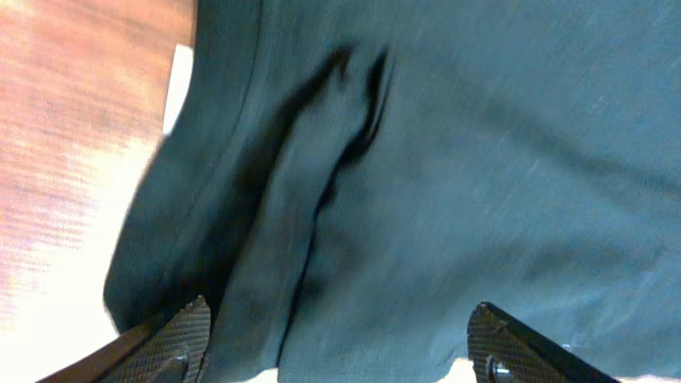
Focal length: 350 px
What is the distance between the camera and point (175, 140), in inches?
~4.9 inches
Pick the farther one: point (581, 282) or point (314, 120).
point (581, 282)
How far is point (199, 247) to point (405, 205), in inches?
~3.5 inches
I need the actual distance from point (581, 282) to point (314, 120), not the on-screen one. [inches]
~7.2 inches
Please compute the straight-line distance between point (558, 27) and point (61, 203). [inches]
~8.1 inches
Quick one: depth of point (61, 203), in inches?
~4.9 inches
